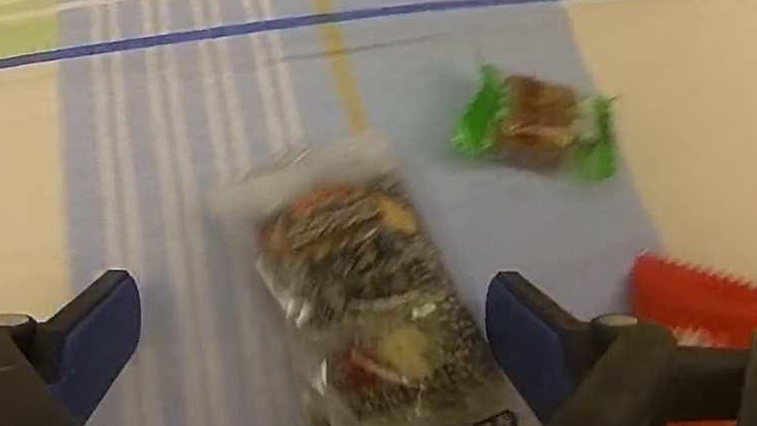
Query: If the red packet at (706, 301) were pushed to the right in the image, would it end up nearer the photo's centre?
Result: no
Query: If this photo were flipped top-to-bottom, would the red packet at (706, 301) be to the right or left of the green-wrapped candy at (535, 126)?
Result: right
Query: Does a band rising from the image's bottom edge touch the green-wrapped candy at (535, 126) before it touches the red packet at (706, 301)?
Result: no
